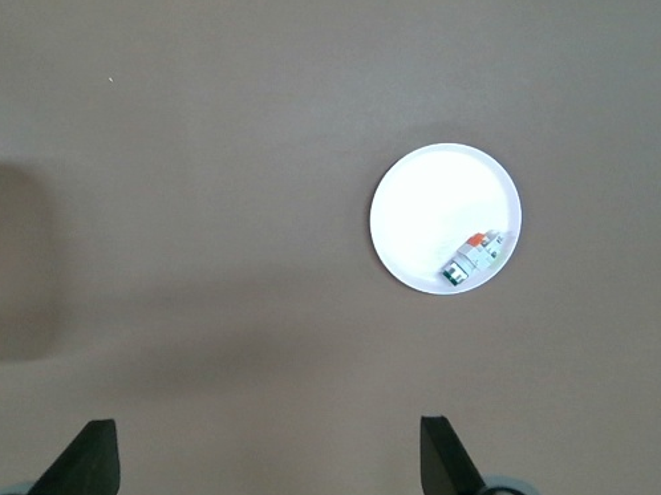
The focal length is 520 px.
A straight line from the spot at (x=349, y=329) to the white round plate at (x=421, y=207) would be 0.18 m long.
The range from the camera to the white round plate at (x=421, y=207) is 0.64 m.
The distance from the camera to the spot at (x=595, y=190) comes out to 0.65 m.
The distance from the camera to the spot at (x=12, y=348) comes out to 0.64 m.
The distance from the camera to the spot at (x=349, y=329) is 0.66 m.
